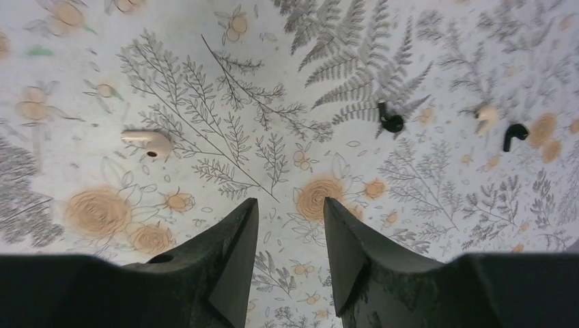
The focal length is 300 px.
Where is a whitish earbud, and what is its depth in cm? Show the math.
Location: (158, 147)
Edges: (146, 131), (146, 154)
Size in the image = 154 − 131 = 23 px
Actual size ≈ 1.6 cm
Distance = focal length × actual size ÷ size in the image = 300 × 1.6 ÷ 23 = 20.9 cm
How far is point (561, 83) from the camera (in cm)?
30.3
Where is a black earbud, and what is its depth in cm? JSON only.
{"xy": [517, 131], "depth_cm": 29.9}
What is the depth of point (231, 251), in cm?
8.6
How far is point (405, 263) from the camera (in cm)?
6.7
